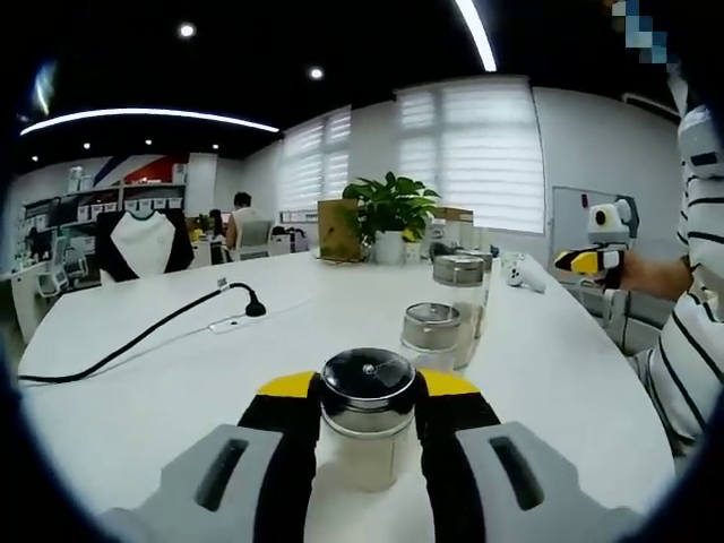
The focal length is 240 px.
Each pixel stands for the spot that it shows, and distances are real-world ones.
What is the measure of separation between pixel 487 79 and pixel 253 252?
3.319 metres

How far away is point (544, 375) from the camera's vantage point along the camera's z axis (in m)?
0.196

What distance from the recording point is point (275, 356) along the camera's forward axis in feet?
0.820

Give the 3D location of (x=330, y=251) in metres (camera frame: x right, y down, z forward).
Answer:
(-0.155, -0.067, 0.938)

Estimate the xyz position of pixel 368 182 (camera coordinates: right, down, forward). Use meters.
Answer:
(-0.007, -0.349, 0.926)

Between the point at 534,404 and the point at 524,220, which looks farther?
the point at 524,220

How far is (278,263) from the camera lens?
2.895 ft

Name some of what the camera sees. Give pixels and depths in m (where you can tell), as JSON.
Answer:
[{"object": "seasoning bottle", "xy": [364, 423], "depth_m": 0.086}, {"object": "white table", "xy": [170, 385]}]

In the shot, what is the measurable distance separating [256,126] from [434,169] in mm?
2854

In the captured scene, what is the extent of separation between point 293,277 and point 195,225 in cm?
262.2

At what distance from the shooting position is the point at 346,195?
0.933 m

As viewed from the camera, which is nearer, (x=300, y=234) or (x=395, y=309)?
(x=395, y=309)

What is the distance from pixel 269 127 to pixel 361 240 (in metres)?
3.551

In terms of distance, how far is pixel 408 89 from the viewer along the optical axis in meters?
2.333

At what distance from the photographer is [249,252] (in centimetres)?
236.8

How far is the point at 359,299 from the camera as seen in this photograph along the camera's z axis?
482 millimetres

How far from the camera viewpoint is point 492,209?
6.928 feet

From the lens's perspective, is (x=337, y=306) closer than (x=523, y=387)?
No
